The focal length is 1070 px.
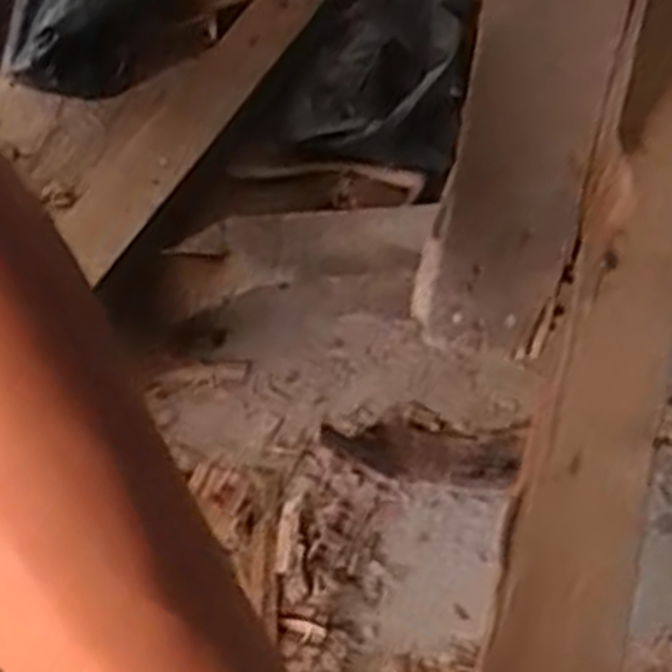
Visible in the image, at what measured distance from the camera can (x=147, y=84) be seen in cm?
83.3

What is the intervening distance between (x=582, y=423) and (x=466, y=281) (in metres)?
0.085

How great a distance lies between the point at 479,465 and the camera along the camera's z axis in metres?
0.622

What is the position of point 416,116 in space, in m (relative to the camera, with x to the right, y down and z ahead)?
(0.053, -0.152, 0.760)

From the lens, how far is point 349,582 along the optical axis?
1.882 ft

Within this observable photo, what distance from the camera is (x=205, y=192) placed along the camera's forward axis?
0.828 meters

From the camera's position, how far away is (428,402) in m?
0.666

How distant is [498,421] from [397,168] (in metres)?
0.204

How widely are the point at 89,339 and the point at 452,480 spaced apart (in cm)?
41.2

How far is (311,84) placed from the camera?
2.619 ft

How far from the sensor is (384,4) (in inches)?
34.41

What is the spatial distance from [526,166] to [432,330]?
3.17 inches

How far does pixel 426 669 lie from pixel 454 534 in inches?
3.32

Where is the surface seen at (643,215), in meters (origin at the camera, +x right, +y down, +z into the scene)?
(0.119, -0.047, 0.446)

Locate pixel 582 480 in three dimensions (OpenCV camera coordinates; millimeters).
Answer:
(83, 50, 385)

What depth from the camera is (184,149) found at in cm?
76.7

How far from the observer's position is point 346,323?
0.687 m
